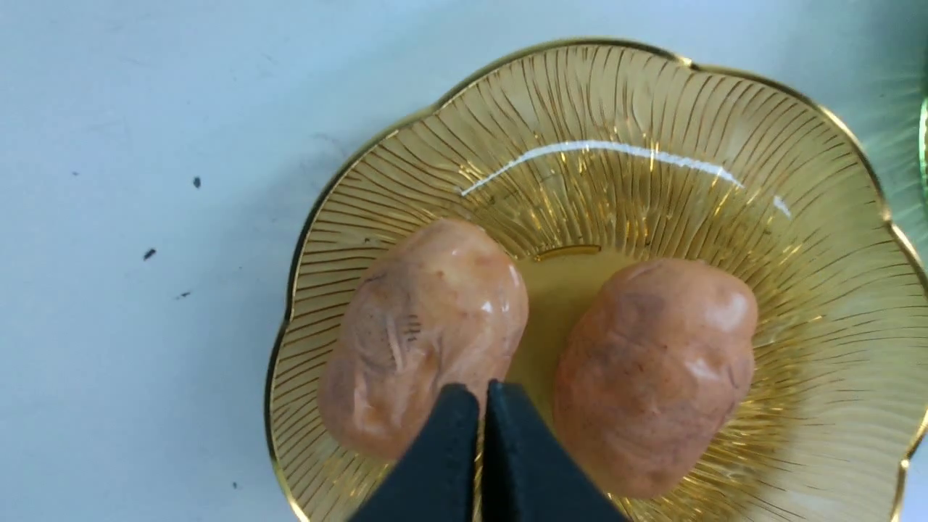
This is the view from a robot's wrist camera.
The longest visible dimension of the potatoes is 3.3 inches.
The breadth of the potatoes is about 2.2 inches.
